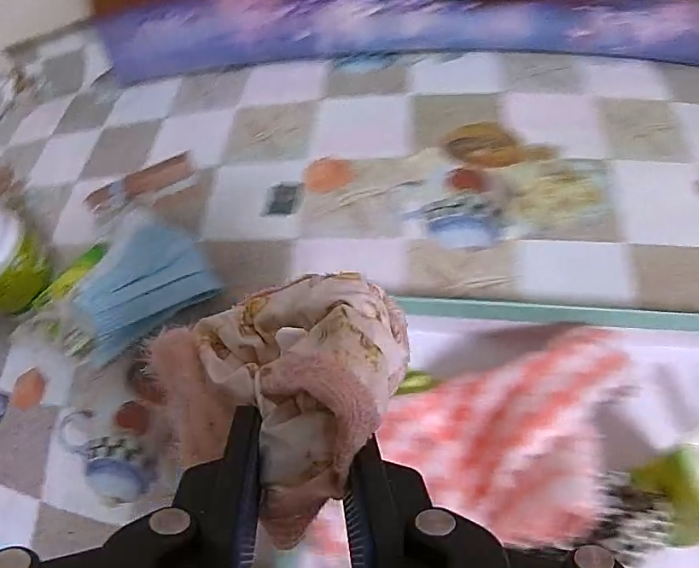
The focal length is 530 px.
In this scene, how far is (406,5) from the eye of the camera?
0.360m

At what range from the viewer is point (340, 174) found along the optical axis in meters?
0.337

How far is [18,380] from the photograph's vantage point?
0.302m

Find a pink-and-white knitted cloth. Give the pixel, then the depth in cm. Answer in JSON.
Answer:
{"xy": [499, 425], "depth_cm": 20.6}

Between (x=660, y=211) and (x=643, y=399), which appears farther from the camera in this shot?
(x=660, y=211)

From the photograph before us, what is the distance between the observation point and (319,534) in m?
0.198

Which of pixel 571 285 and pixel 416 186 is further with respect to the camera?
pixel 416 186

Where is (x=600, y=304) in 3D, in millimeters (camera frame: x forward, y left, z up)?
(264, -138, -11)

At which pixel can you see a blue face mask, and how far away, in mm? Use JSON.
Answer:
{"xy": [145, 293], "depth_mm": 278}

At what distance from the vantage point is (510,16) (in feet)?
1.151

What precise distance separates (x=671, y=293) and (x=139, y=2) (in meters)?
0.453

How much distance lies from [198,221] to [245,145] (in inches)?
2.76

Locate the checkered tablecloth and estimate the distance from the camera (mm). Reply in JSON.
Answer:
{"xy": [542, 92], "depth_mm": 345}

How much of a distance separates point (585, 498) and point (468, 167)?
0.217 meters

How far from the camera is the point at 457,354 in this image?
0.858 ft

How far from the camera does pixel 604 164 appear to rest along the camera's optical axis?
30.7cm

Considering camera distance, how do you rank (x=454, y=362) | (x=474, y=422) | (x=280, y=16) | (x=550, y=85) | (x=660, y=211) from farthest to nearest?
(x=280, y=16) > (x=550, y=85) > (x=660, y=211) > (x=454, y=362) > (x=474, y=422)

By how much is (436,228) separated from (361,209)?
4.8cm

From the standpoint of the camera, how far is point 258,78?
0.406 metres

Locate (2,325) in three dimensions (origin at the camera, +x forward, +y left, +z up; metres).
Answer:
(0.327, 0.257, -0.032)
